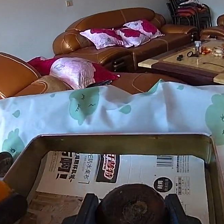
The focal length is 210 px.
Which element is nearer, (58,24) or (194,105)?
(194,105)

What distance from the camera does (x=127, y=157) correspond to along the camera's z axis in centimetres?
23.2

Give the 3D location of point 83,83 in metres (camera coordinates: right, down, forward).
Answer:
(-0.180, -0.184, 1.338)

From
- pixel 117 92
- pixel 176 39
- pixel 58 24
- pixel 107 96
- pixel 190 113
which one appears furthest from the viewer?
pixel 176 39

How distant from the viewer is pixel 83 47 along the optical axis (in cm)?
241.8

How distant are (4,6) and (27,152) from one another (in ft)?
8.244

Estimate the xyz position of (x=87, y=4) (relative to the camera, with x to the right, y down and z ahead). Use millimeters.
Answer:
(-388, -1603, 2797)

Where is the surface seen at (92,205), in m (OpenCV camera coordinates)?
(-0.011, 0.048, 0.100)

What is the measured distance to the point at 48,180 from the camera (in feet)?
0.763

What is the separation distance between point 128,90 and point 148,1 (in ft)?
10.008

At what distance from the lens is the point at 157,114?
0.762ft

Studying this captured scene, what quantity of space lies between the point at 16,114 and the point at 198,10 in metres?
4.004

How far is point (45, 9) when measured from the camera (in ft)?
7.852

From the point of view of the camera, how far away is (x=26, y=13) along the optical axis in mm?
2236

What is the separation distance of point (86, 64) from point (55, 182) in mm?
1280

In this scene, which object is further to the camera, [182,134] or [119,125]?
[119,125]

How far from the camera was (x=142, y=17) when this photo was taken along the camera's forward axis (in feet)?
10.422

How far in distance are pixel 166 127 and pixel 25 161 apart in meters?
0.164

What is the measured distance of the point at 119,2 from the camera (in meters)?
3.176

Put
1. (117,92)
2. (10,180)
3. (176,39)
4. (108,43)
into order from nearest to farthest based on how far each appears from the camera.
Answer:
1. (10,180)
2. (117,92)
3. (108,43)
4. (176,39)

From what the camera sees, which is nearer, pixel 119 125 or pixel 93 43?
pixel 119 125

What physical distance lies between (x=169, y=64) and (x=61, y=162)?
1.483 meters

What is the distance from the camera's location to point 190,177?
200mm
